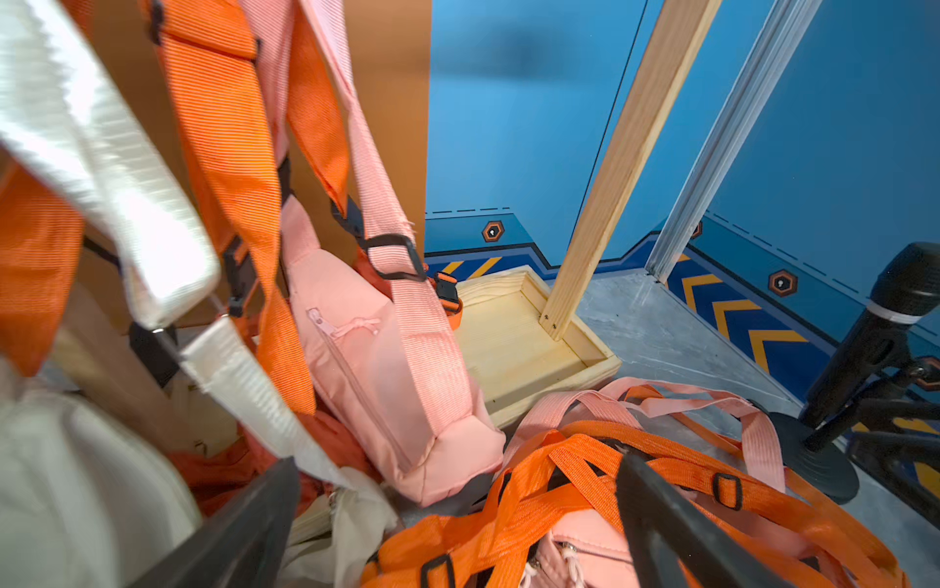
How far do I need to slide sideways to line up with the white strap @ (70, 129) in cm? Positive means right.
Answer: -15.6
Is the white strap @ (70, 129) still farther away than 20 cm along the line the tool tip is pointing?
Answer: no
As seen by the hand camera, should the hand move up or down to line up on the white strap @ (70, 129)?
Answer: up
